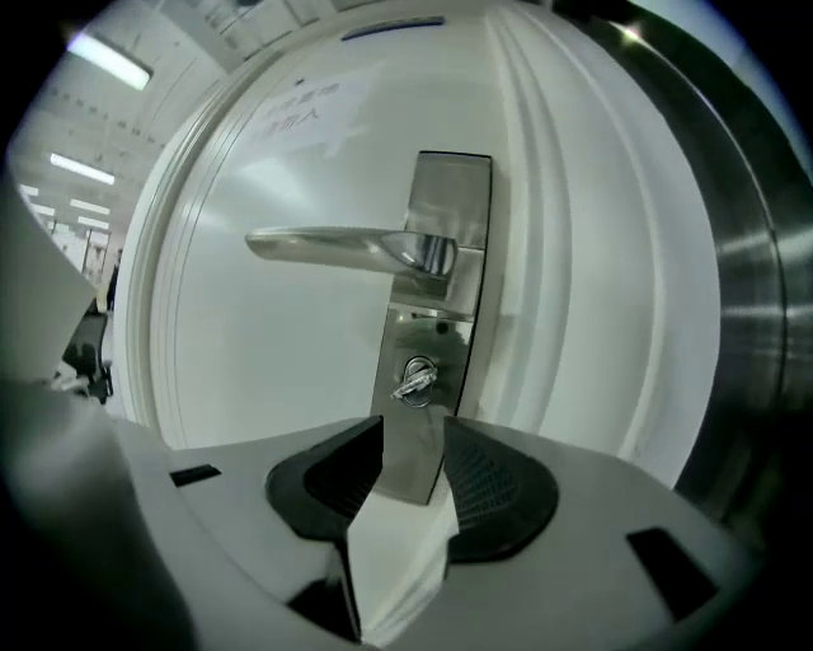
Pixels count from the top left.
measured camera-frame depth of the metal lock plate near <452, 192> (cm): 13.9
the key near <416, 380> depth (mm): 137
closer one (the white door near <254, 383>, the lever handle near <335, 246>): lever handle
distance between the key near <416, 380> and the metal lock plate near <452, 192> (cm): 15.3
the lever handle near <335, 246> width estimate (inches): 0.8
